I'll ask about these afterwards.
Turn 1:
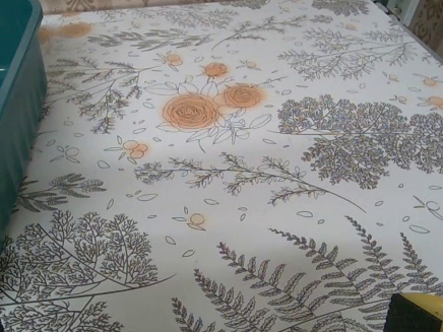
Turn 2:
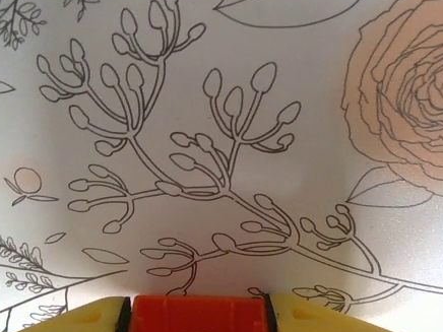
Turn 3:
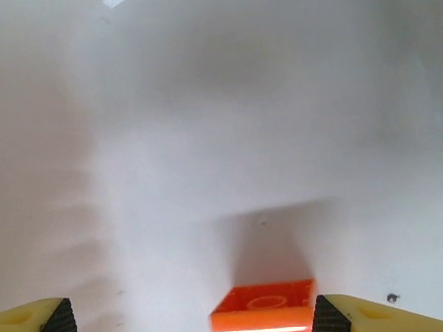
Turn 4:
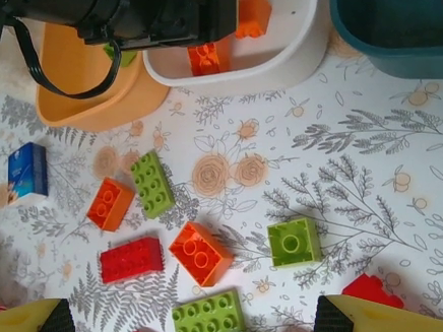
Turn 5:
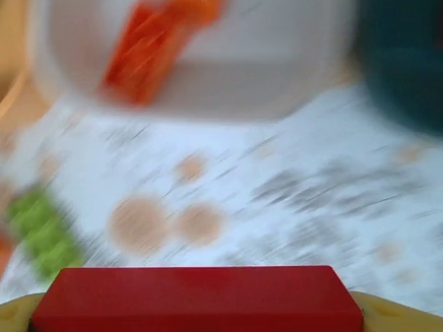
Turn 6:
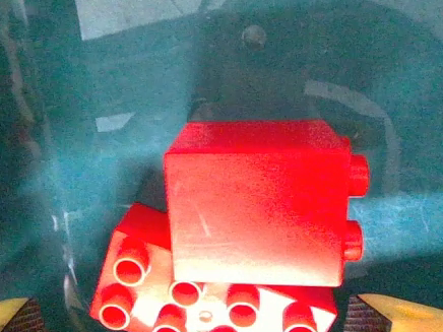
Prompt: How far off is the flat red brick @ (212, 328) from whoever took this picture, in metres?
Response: 0.104 meters

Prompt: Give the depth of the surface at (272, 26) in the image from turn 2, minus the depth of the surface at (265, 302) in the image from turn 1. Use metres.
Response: -0.113 meters

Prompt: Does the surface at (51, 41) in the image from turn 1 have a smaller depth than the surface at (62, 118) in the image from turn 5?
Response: nope

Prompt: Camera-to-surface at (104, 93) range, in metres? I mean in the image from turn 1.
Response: 0.288 meters

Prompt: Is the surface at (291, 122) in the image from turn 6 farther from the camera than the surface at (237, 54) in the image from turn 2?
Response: yep

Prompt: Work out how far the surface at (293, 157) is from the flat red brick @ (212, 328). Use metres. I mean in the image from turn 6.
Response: 0.053 meters

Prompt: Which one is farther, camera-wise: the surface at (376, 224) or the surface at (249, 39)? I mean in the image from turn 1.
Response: the surface at (249, 39)

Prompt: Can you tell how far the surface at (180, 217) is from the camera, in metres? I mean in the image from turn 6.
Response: 0.085 meters

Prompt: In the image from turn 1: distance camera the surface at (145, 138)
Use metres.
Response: 0.256 meters

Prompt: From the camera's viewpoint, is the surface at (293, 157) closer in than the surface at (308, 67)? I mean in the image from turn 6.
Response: yep

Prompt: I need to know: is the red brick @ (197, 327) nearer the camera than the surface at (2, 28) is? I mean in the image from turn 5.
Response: yep

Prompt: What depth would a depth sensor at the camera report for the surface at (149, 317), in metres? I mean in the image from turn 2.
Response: 0.090 meters

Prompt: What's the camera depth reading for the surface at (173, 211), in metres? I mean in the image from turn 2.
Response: 0.088 meters

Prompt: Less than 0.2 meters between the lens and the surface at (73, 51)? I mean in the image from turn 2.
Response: yep

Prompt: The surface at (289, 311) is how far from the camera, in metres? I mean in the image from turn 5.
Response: 0.072 meters

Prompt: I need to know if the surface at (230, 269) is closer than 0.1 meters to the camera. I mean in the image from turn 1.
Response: nope

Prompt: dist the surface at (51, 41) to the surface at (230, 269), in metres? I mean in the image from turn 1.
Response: 0.263 meters

